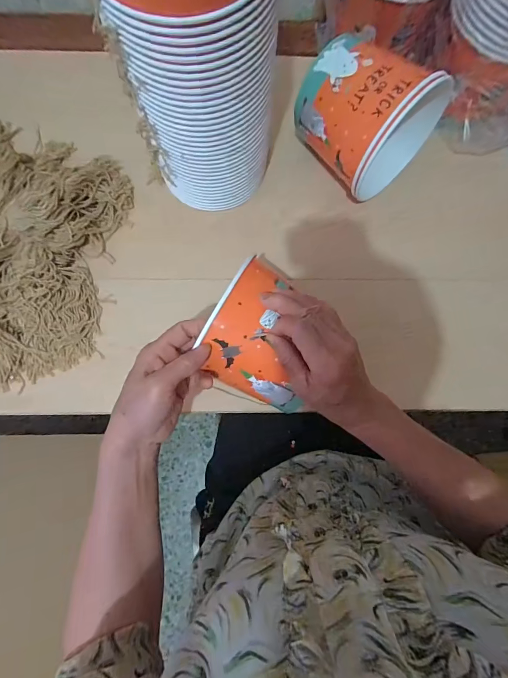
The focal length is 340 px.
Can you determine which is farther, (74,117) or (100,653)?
(74,117)

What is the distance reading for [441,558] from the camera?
27.4 centimetres

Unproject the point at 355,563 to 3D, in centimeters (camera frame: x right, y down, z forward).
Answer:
(8.3, 18.2, 27.9)

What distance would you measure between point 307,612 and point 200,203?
50.9 cm

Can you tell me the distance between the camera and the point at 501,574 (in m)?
0.26

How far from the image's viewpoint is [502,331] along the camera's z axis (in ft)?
1.85

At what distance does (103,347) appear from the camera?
50.5 cm

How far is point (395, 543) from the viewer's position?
0.29 meters

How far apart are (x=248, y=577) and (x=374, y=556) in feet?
0.34

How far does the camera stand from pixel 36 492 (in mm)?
743

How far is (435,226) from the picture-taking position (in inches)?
23.43

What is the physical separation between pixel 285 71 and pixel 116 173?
33.4cm

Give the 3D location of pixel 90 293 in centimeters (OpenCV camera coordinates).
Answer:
(-24.1, -6.7, 50.6)

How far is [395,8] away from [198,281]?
484 mm

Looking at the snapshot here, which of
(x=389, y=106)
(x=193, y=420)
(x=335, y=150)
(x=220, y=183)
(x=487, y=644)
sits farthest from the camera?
(x=193, y=420)

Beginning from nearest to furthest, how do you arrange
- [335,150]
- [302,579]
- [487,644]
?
[487,644], [302,579], [335,150]

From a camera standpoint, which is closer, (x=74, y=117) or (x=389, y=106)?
(x=389, y=106)

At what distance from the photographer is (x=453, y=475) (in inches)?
14.12

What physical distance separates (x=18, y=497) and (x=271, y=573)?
67.6 centimetres

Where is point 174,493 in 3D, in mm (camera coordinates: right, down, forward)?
(-244, 472, 1051)

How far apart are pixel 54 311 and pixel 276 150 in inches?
17.87

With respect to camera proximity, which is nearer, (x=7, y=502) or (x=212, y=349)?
(x=212, y=349)

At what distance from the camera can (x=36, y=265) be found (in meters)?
0.48
